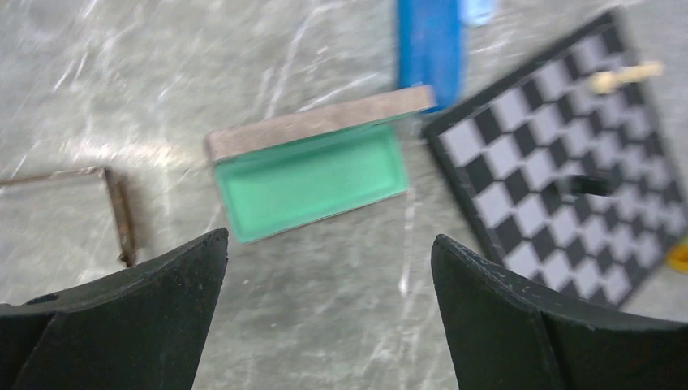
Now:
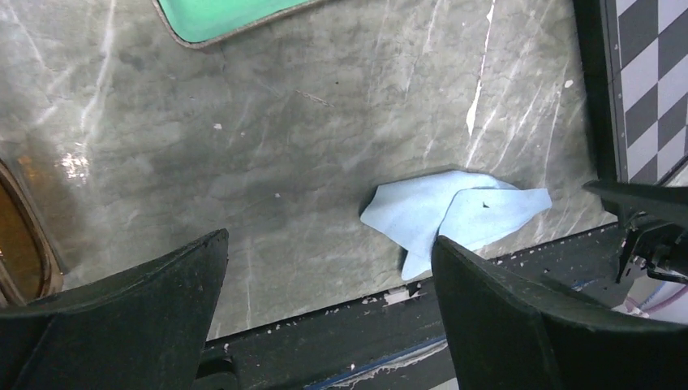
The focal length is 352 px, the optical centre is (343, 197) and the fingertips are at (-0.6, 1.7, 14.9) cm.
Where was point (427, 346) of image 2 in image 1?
out of view
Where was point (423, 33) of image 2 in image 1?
[366, 236]
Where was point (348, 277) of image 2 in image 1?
out of view
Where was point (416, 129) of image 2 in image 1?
[365, 290]
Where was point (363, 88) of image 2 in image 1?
[328, 265]
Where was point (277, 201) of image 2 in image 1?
[273, 329]
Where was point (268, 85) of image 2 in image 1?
[275, 262]
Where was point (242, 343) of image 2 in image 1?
out of view
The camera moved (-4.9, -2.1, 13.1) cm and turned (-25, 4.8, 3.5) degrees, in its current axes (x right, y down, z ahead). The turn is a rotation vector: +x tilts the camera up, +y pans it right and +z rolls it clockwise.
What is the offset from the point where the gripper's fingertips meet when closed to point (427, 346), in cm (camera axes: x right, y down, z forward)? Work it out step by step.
In image 1: out of view, so can't triangulate
Estimated depth: about 27.9 cm
Right of the camera: about 6.8 cm
Down from the camera: about 11.9 cm
From the fingertips = (right, down, depth) - fingertips = (6.8, 11.9, 27.9) - (-0.6, 1.7, 14.9) = (7.4, 10.2, 13.0) cm
Between the fingers? no
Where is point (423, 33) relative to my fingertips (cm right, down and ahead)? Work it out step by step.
In image 1: (366, 236)
Lens distortion: small
Corrected for the turn = (366, 236) rotated by (25, -4.8, -3.5) degrees = (334, 77)
Parallax in x = 334 - 423 = -89 px
Pixels from centre = 334 - 343 = -9 px
Depth = (focal length * move right - pixels from centre * move ahead) / parallax = (352 * (-4.9) - (-9) * 13.1) / (-89) = (-1724.8 - (-117.9)) / (-89) = -1606.9 / (-89) = 18.1 cm
Right of the camera = (x - centre x) * depth / focal length = (423 - 343) * 18.1 / 352 = 4.1 cm
Down from the camera = (y - centre y) * depth / focal length = (33 - 197) * 18.1 / 352 = -8.4 cm
From the fingertips = (right, down, depth) - fingertips = (4.1, -8.4, 18.1) - (-0.6, 1.7, 14.9) = (4.7, -10.1, 3.2) cm
Between the fingers? no
